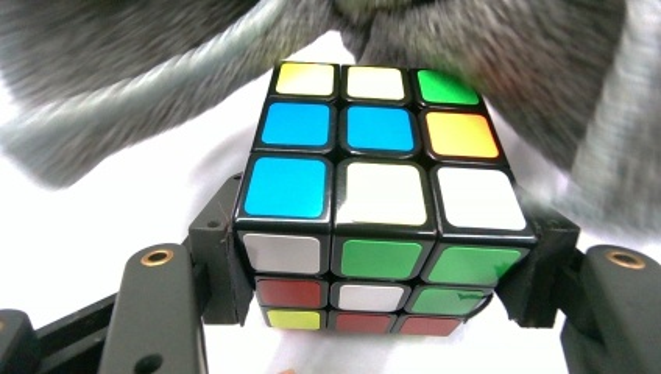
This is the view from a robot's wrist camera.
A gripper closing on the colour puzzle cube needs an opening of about 6.0cm.
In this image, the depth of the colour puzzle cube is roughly 6.7cm.
